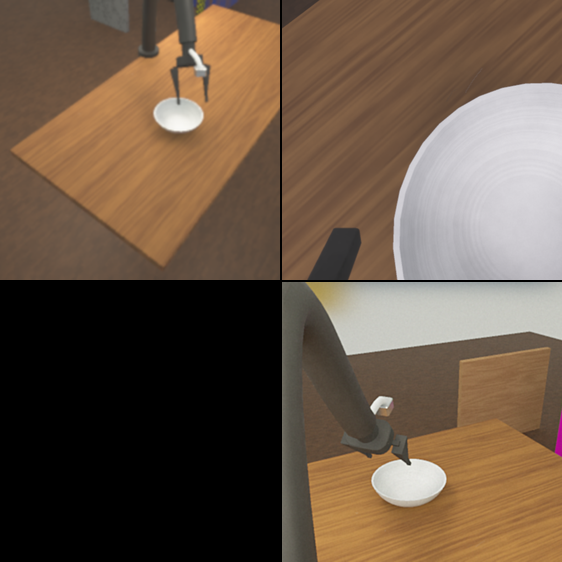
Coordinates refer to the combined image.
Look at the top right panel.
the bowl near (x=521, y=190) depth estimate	18 cm
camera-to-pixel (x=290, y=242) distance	19 cm
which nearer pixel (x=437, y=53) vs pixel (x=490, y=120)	pixel (x=490, y=120)
